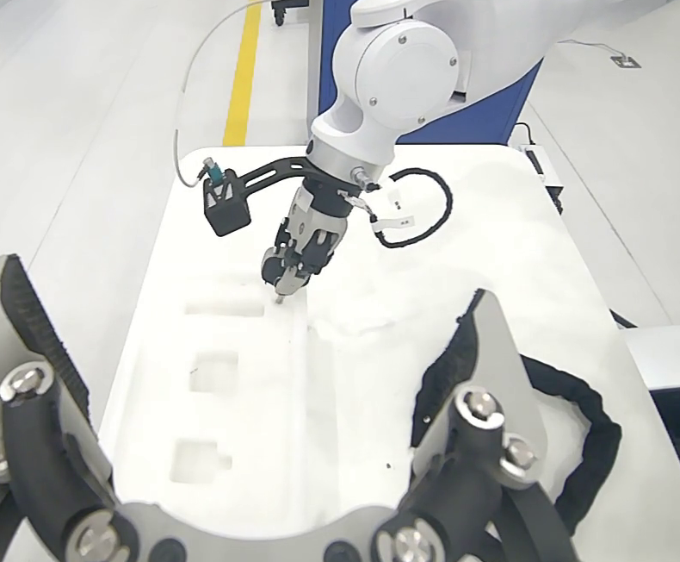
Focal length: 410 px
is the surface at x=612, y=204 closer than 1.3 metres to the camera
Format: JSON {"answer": false}
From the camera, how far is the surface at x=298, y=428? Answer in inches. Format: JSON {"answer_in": 15.7}
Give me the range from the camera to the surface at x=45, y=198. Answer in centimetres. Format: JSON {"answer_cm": 143.1}
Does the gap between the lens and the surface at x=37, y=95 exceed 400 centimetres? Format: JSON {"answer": false}
